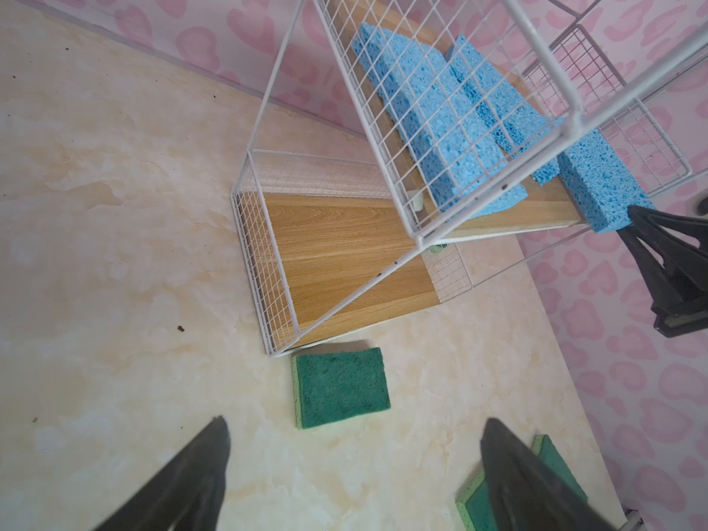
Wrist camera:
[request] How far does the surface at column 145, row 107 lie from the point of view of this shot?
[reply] Roughly 36.0 centimetres.
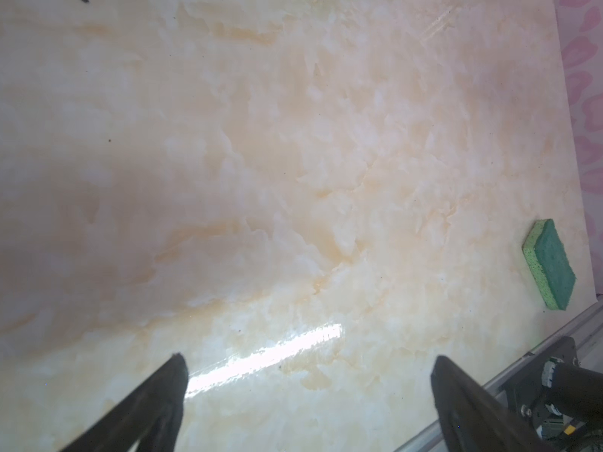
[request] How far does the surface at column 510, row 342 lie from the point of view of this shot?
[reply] Roughly 33.6 centimetres.
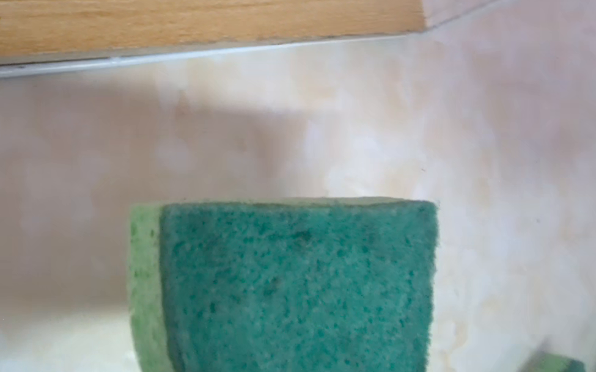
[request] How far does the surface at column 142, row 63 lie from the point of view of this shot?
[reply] Roughly 15.8 centimetres.
